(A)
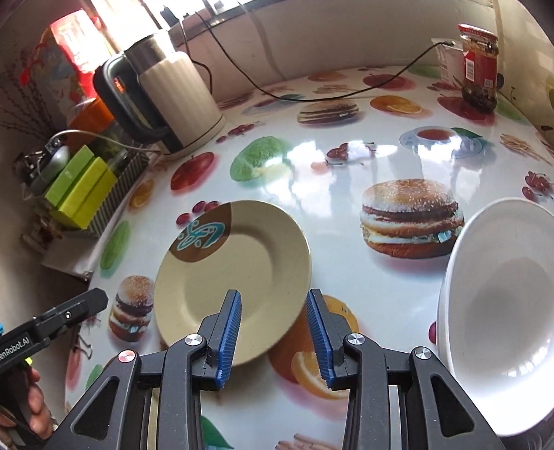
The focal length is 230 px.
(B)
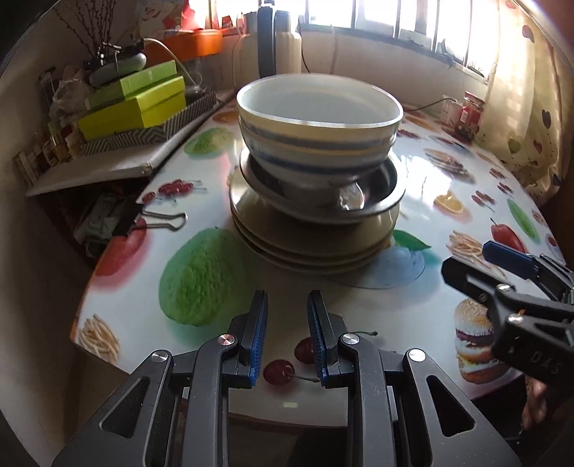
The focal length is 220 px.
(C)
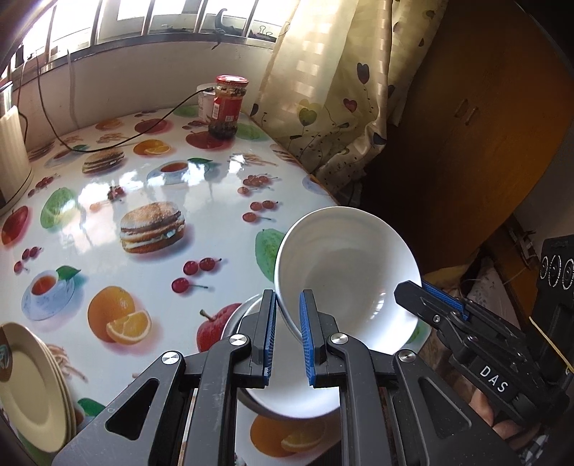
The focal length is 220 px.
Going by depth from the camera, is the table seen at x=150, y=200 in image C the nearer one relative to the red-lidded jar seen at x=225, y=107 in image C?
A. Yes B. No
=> A. Yes
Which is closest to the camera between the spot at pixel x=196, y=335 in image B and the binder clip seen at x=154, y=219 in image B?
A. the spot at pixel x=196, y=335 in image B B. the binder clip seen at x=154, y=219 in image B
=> A. the spot at pixel x=196, y=335 in image B
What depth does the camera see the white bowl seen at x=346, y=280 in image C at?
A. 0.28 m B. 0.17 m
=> B. 0.17 m
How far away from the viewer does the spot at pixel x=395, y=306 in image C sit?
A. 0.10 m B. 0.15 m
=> B. 0.15 m
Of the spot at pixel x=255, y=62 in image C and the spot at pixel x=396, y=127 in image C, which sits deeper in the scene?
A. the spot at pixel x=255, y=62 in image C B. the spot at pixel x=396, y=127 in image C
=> B. the spot at pixel x=396, y=127 in image C
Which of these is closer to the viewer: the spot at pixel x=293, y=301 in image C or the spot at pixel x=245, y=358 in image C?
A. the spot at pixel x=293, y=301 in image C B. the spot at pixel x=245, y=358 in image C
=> B. the spot at pixel x=245, y=358 in image C
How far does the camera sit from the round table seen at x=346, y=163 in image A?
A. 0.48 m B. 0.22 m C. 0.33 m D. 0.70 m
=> B. 0.22 m
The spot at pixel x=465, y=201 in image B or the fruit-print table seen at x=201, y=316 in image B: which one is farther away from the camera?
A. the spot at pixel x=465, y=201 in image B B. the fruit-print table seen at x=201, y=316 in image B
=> A. the spot at pixel x=465, y=201 in image B
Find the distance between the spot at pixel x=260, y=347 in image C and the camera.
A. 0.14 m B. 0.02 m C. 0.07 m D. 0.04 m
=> C. 0.07 m
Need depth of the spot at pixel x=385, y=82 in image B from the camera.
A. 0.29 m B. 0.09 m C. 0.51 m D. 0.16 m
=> C. 0.51 m
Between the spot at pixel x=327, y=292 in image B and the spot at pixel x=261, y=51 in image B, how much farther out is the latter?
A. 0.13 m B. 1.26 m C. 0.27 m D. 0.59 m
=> A. 0.13 m
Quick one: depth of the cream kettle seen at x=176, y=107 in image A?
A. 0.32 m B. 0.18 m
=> A. 0.32 m
